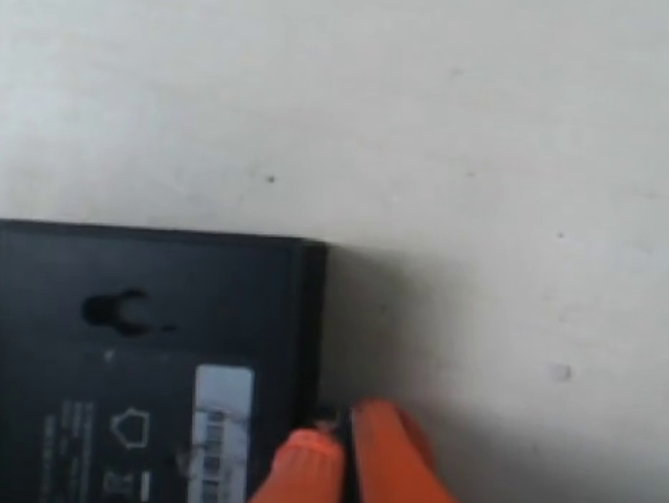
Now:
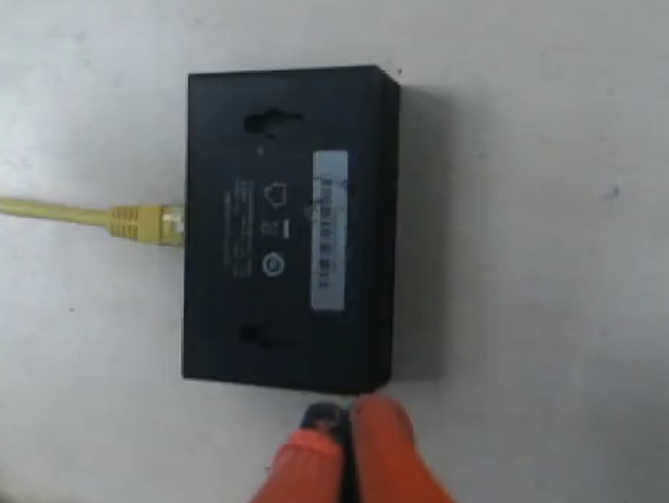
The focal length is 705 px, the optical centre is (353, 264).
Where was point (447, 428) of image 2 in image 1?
out of view
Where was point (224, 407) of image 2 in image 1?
out of view
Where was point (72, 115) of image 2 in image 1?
out of view
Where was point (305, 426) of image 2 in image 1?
on the gripper
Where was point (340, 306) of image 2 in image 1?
out of view
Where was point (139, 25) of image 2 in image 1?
out of view
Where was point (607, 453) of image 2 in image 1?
out of view
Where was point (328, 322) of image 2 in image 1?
out of view
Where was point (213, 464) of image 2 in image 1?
out of view
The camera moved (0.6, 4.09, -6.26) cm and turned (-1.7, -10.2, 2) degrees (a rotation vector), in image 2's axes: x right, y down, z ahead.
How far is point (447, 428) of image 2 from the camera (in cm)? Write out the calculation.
Same point in image 1: out of view, so can't triangulate
Depth ~ 19.0 cm
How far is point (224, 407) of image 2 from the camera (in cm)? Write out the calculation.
Same point in image 1: out of view, so can't triangulate
Depth ~ 21.4 cm
